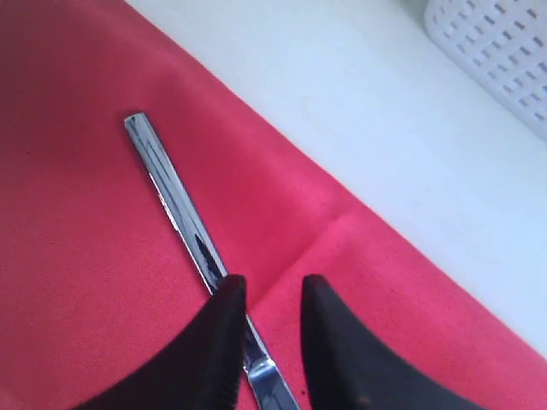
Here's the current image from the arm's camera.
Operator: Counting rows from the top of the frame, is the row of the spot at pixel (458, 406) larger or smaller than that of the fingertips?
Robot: larger
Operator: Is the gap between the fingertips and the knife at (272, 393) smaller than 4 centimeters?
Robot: no
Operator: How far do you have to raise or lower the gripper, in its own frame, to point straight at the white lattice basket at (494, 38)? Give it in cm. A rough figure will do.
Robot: 7 centimeters up
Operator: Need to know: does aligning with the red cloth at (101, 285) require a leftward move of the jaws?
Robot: yes
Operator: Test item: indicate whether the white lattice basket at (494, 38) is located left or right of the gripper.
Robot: right
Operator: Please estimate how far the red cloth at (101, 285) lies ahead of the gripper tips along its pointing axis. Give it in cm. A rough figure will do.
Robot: roughly 4 centimeters
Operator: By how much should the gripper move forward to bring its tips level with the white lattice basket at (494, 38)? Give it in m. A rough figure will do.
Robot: roughly 0.07 meters
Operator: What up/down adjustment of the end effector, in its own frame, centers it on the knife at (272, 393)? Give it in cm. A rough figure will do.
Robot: 5 centimeters down
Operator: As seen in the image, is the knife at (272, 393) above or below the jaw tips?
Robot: below
